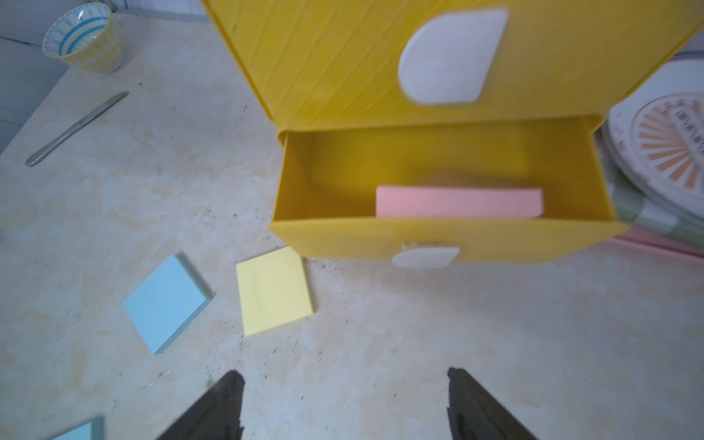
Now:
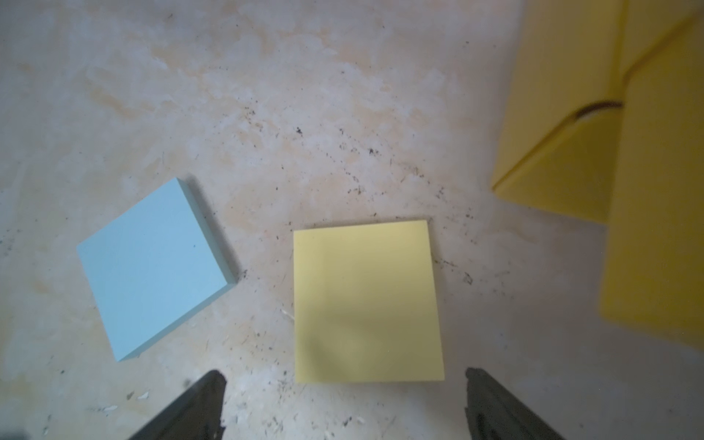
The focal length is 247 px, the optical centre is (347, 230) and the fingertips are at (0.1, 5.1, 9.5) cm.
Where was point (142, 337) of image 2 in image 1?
[164, 339]
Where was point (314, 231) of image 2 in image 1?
[246, 261]
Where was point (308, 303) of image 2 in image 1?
[247, 297]
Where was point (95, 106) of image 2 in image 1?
[121, 227]
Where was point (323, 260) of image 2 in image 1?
[251, 274]
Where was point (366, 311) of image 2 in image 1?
[275, 293]
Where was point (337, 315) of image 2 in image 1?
[261, 299]
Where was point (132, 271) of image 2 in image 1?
[155, 307]
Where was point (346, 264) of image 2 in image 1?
[263, 274]
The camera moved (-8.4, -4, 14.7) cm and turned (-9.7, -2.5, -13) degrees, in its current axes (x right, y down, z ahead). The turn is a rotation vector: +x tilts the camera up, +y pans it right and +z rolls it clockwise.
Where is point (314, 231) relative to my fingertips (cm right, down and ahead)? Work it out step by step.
Same point in image 1: (246, 261)
Lens distortion: small
Without the rotation = (246, 261) rotated by (9.7, 2.5, 13) degrees = (259, 197)
Parallax in x = 259 − 314 = -55 px
Pixels from centre = 259 − 347 = -88 px
Depth = (focal length × move right − pixels from centre × move ahead) ÷ parallax = (247 × (-8.4) − (-88) × 14.7) ÷ (-55) = (-2074.8 − (-1293.6)) ÷ (-55) = -781.2 ÷ (-55) = 14.2 cm
Right of the camera = (x − centre x) × depth ÷ focal length = (314 − 347) × 14.2 ÷ 247 = -1.9 cm
Down from the camera = (y − centre y) × depth ÷ focal length = (231 − 230) × 14.2 ÷ 247 = 0.1 cm
From the fingertips = (right, down, depth) − fingertips = (-1.9, 0.1, 14.2) − (0.1, 5.1, 9.5) = (-2.0, -5.0, 4.7) cm
Would the fingertips close on that exact spot? no
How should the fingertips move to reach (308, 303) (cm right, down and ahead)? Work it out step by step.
Same point in image 1: (247, 297)
Lens distortion: small
Without the rotation = (247, 297) rotated by (9.7, 2.5, 13) degrees = (254, 231)
Parallax in y = 231 − 303 = -72 px
Pixels from centre = 231 − 230 = 1 px
Depth = (focal length × move down − pixels from centre × move ahead) ÷ parallax = (247 × (-4) − 1 × 14.7) ÷ (-72) = (-988 − 14.7) ÷ (-72) = -1002.7 ÷ (-72) = 13.9 cm
Right of the camera ≈ -2.2 cm
Down from the camera ≈ 3.8 cm
From the fingertips = (right, down, depth) − fingertips = (-2.2, 3.8, 13.9) − (0.1, 5.1, 9.5) = (-2.3, -1.3, 4.4) cm
Would the fingertips close on that exact spot? no
